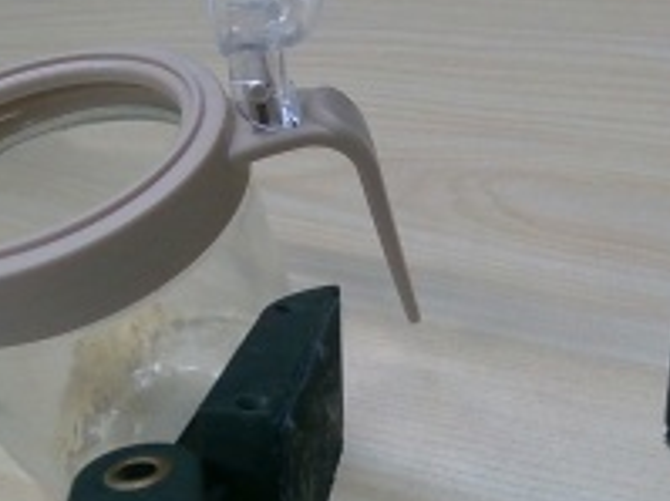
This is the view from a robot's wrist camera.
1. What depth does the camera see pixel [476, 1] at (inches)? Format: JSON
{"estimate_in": 14.8}
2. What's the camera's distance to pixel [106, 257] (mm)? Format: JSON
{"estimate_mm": 132}
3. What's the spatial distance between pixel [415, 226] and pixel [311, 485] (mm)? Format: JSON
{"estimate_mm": 182}
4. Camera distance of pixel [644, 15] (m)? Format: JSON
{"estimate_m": 0.339}
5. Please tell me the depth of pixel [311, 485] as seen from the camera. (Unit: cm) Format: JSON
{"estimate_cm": 8.2}
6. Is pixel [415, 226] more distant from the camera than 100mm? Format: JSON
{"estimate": true}
